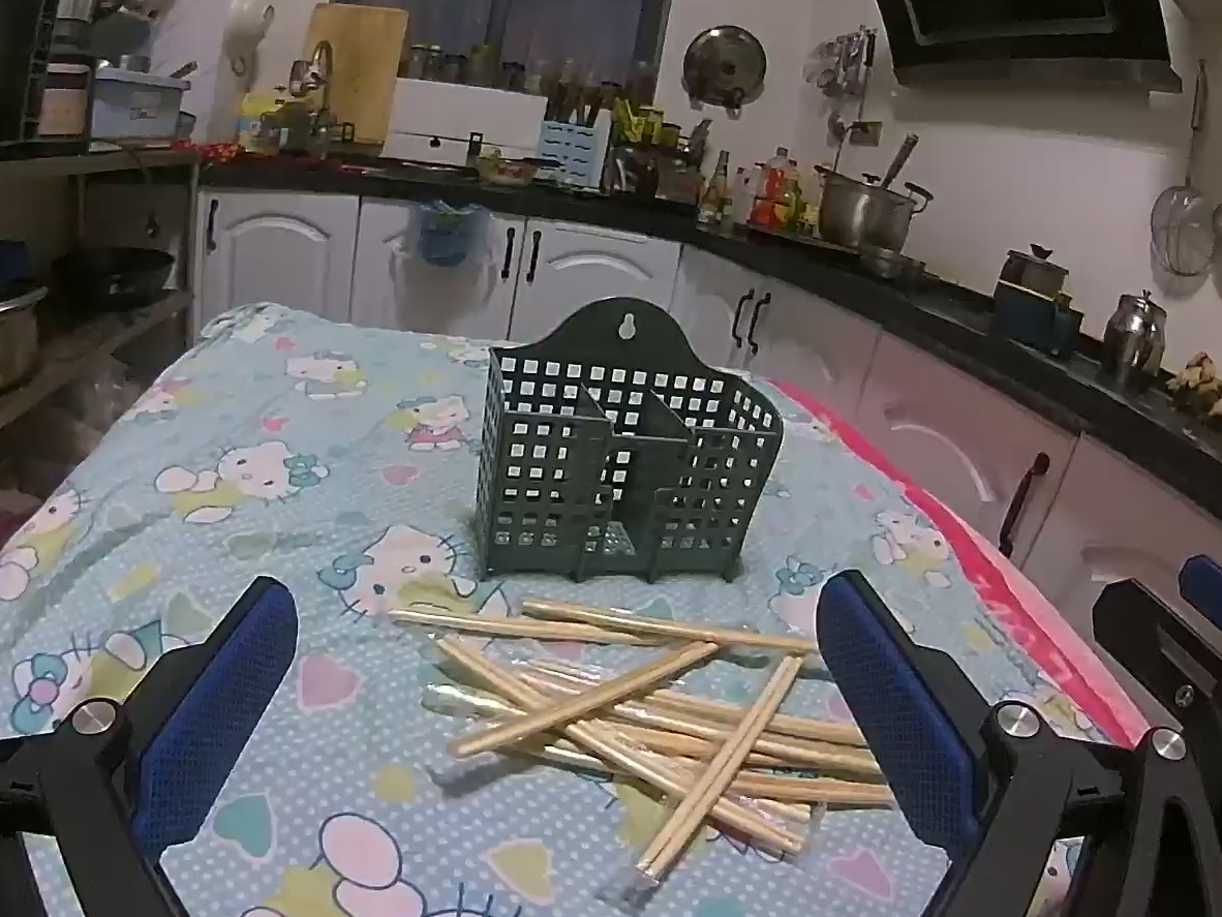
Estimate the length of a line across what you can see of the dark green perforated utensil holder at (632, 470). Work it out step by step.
Actual size ≈ 17.7 cm
Edge pixels: (622, 573), (637, 299)
Apparent size = √((637 - 622)² + (573 - 299)²) = 274 px
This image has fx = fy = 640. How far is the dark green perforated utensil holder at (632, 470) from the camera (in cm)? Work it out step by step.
Depth = focal length · actual size / apparent size = 640 · 17.7 / 274 = 41.3 cm
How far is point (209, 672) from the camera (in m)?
0.077
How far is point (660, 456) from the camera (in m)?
0.369
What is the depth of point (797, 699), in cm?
30.3
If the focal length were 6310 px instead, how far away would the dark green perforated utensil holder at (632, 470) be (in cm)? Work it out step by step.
Depth = focal length · actual size / apparent size = 6310 · 17.7 / 274 = 407.6 cm
